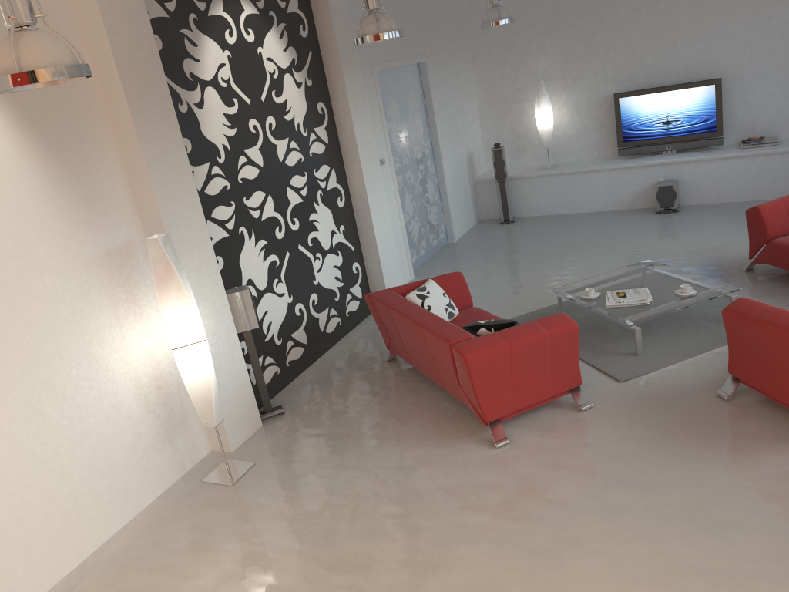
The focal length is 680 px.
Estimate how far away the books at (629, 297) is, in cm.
582.9
